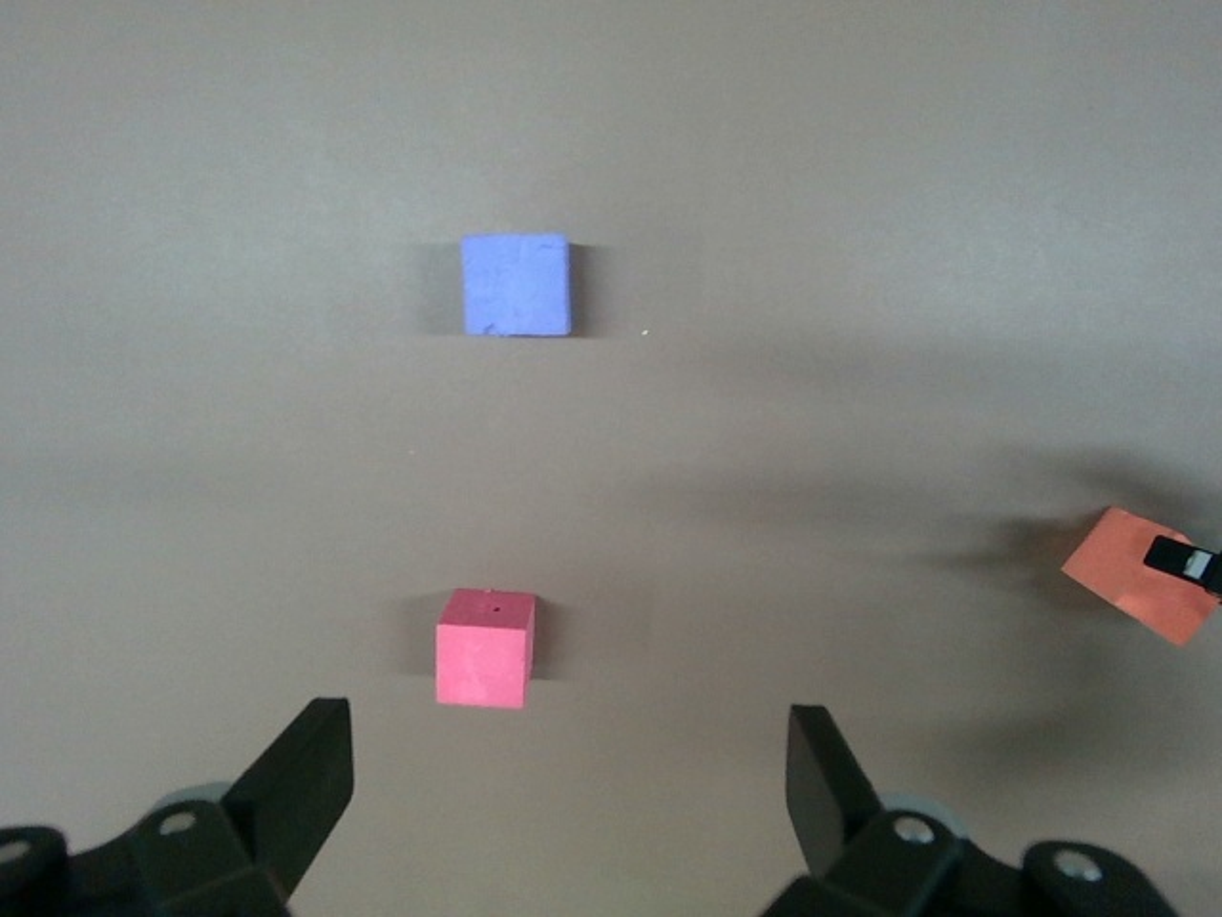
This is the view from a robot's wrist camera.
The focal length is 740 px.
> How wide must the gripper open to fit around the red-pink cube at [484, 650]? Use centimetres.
About 6.6 cm.
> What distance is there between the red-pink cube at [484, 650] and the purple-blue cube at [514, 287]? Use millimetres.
About 239 mm.
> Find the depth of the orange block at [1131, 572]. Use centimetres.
About 49.6 cm.
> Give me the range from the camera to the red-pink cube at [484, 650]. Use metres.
About 0.499 m.
